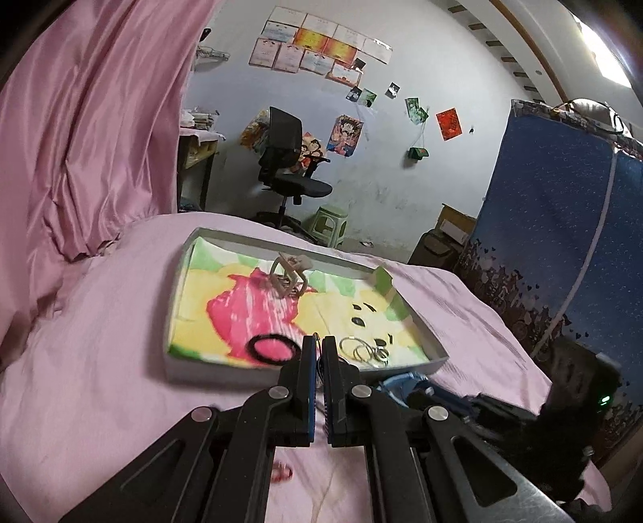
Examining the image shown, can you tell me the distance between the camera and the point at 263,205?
6.810 feet

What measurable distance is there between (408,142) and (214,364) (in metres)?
2.56

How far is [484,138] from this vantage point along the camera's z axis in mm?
2193

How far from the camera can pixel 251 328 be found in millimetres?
264

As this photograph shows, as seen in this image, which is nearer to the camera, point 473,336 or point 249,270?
point 249,270

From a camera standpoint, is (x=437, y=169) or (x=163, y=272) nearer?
(x=163, y=272)

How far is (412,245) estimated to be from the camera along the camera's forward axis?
2.75 meters

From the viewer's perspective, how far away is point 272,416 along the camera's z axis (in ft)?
0.22

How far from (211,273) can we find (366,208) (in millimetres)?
2242

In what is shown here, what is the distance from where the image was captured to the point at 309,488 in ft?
0.42

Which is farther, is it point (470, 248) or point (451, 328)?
point (470, 248)

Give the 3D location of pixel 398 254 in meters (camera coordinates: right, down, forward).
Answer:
(0.927, -0.295, 2.751)

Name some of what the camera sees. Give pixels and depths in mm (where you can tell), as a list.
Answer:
- grey tray [209,371]: 170 mm
- bright cartoon cloth [249,305]: 296 mm
- black hair tie [271,348]

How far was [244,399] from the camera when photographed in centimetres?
18.6

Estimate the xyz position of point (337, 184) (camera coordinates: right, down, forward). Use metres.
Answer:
(0.183, -0.877, 2.154)

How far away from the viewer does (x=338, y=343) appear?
0.986ft

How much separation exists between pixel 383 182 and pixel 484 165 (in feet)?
5.23

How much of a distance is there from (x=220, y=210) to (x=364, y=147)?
141.5 centimetres
